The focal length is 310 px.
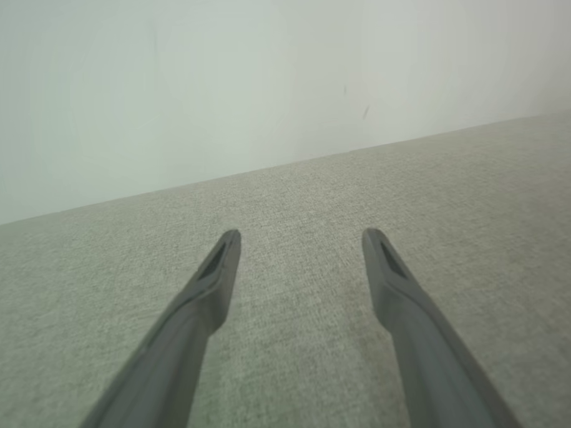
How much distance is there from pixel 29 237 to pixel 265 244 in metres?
0.191

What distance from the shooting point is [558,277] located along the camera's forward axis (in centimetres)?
11.7

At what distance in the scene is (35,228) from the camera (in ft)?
0.795

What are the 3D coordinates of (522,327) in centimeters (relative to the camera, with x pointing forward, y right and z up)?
(10.1, 8.5, -4.1)

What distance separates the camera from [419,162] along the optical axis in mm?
237

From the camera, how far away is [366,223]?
16.8 centimetres

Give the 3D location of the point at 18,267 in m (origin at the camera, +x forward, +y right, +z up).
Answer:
(0.191, -0.168, -0.034)

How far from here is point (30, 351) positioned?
12.6cm

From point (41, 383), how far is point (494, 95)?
2.213 feet

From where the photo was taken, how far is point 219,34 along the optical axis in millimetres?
402

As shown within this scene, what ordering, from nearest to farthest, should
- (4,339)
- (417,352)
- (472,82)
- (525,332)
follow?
1. (417,352)
2. (525,332)
3. (4,339)
4. (472,82)

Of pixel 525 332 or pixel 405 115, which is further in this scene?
pixel 405 115

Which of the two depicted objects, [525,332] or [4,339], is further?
[4,339]

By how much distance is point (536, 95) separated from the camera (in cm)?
53.7

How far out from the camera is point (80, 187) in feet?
1.453

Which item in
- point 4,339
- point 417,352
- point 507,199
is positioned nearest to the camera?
point 417,352

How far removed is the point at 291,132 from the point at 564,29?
509mm

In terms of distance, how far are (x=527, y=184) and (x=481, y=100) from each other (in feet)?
1.400

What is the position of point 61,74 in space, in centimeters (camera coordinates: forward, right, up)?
(38.2, -27.5, 17.2)

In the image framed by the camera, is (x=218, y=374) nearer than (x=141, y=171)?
Yes

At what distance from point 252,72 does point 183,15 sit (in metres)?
0.105

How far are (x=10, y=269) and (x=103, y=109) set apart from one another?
28.6 cm

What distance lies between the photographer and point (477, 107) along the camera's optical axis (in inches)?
20.58
